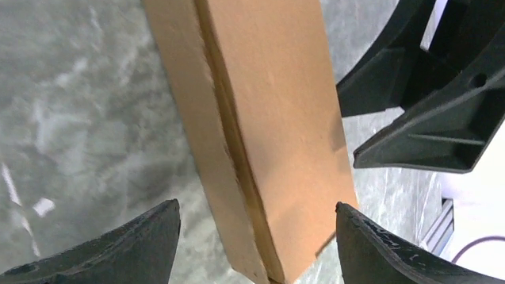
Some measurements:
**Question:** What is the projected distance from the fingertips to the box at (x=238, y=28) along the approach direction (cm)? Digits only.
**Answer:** 7.0

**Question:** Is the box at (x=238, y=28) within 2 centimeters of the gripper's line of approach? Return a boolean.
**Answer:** false

